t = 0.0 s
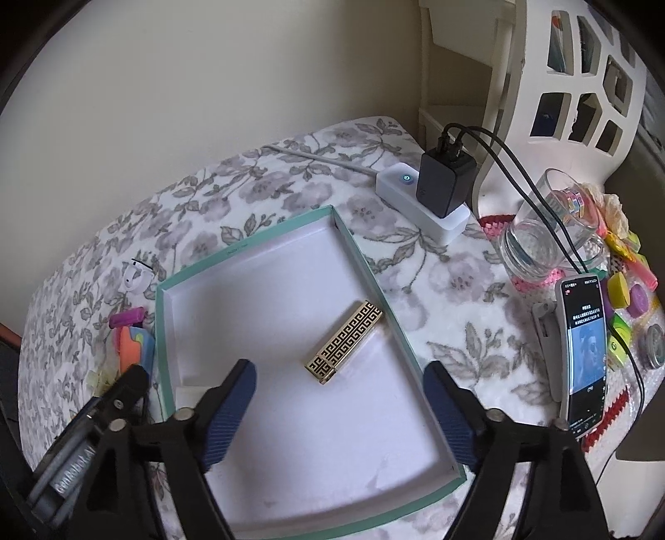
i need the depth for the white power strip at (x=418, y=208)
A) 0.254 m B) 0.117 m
A)
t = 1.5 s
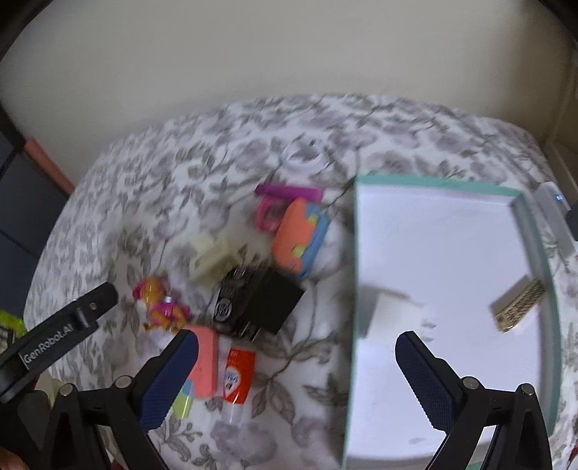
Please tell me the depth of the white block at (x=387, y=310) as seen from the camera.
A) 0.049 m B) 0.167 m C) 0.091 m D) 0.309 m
B)
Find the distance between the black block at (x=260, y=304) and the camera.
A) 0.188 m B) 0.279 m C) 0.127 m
A)
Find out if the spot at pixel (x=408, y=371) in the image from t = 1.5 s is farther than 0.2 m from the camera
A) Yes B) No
B)
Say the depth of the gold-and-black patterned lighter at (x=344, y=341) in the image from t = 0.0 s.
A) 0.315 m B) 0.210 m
B)
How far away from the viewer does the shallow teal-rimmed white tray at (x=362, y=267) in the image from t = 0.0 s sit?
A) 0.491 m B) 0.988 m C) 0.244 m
C)
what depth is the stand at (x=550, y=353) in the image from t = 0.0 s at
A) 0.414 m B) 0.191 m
B)
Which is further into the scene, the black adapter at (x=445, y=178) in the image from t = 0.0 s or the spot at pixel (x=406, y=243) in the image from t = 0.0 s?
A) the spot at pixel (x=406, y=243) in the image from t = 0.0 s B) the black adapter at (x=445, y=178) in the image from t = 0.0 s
A)
